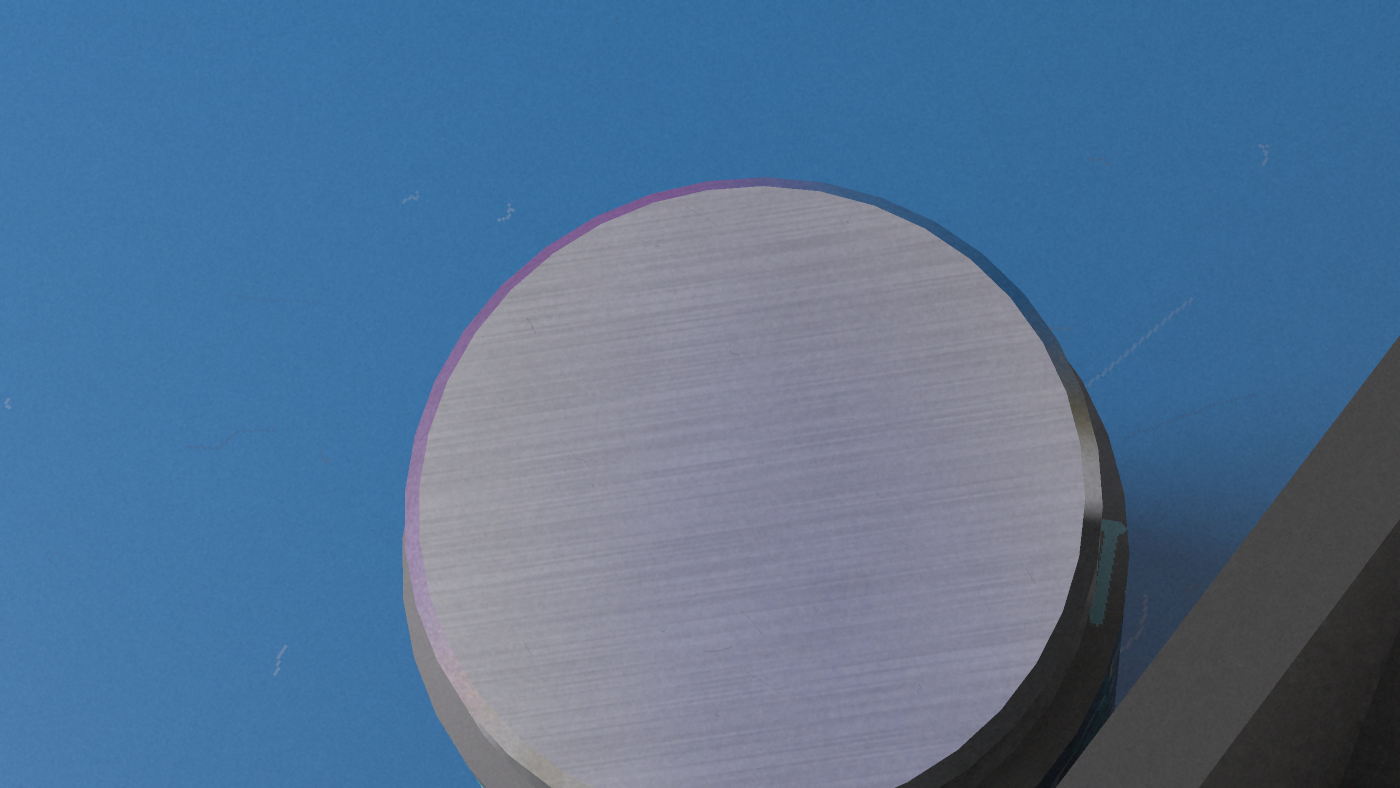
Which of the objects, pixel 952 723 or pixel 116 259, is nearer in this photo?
pixel 952 723

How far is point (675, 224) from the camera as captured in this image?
0.39m

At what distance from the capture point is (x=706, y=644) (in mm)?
374

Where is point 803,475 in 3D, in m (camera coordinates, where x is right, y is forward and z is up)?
(0.012, 0.380, -0.009)

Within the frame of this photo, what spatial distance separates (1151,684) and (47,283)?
261mm

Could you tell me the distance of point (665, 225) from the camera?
0.39 meters

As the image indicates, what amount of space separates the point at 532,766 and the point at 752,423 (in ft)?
0.15

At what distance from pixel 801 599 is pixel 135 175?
0.20 metres

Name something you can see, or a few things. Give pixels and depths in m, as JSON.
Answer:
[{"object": "jar", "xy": [764, 510], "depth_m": 0.379}]

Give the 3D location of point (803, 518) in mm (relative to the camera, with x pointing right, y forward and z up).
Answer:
(12, 378, -14)

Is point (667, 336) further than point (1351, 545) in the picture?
Yes

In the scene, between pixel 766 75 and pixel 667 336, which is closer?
pixel 667 336

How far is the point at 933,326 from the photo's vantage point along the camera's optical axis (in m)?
0.38

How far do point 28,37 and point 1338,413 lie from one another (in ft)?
0.71

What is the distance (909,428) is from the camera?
380mm

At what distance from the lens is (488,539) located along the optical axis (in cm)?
38.0

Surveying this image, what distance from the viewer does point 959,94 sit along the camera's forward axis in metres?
0.53

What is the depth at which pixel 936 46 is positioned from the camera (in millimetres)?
532
